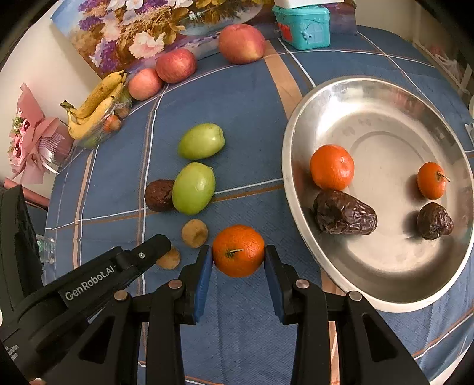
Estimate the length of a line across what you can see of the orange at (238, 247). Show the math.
True size ≈ 3.5 cm
Edges: (238, 224), (238, 277)
Apparent size = 277 - 224 = 53 px
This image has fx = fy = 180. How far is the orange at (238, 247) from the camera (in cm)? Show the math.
Distance from the camera = focal length · true size / apparent size = 180 · 3.5 / 53 = 11.9 cm
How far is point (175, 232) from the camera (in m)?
0.183
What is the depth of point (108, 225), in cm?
22.8
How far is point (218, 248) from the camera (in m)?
0.114
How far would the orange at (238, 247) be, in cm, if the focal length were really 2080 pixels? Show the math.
Distance from the camera = focal length · true size / apparent size = 2080 · 3.5 / 53 = 137.4 cm
